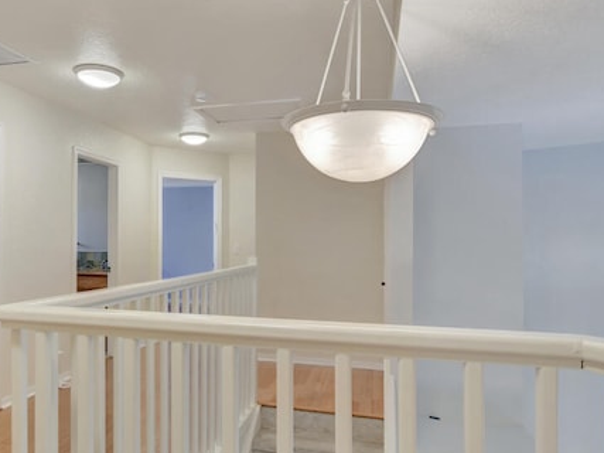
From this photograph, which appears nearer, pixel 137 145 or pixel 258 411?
pixel 258 411

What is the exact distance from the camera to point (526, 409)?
12.7 feet

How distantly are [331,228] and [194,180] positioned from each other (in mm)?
2076

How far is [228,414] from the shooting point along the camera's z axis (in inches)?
42.4

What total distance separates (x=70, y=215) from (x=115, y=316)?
121 inches

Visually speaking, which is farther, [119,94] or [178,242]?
[178,242]

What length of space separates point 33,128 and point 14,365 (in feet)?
9.18

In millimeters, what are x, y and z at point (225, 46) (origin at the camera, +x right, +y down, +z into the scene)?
(-442, -1022, 2590)

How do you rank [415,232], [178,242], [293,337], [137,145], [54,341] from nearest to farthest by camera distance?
1. [293,337]
2. [54,341]
3. [415,232]
4. [137,145]
5. [178,242]

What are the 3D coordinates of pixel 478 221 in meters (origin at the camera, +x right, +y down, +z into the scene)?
(1.38, -0.04, 3.83)

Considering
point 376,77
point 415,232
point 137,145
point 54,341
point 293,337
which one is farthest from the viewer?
point 137,145

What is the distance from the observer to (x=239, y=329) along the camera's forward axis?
1.01m

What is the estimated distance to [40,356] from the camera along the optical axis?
3.74 feet

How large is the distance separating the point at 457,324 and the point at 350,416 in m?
3.01

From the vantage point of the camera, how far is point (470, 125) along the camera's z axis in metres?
3.79

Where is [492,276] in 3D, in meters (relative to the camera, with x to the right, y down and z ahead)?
(1.47, 0.40, 3.78)

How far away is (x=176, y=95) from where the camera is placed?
346 centimetres

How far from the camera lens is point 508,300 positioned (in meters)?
3.75

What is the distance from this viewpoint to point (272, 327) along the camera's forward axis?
39.3 inches

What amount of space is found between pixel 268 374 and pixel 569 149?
3.33 m

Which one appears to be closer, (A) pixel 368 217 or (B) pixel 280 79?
(B) pixel 280 79

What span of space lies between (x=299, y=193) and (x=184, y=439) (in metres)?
3.49

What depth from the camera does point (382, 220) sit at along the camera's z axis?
4.37m
